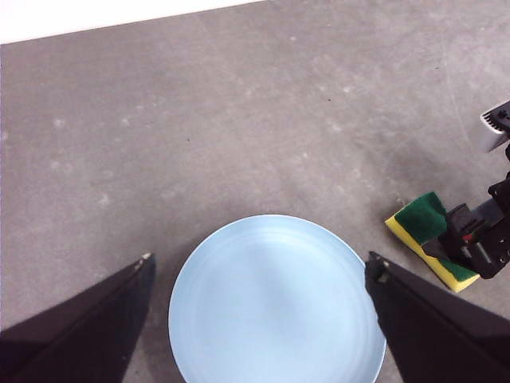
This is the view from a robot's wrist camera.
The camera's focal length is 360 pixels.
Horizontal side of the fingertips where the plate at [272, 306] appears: right
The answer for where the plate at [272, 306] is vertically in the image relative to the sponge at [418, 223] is down.
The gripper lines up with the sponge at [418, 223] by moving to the right.
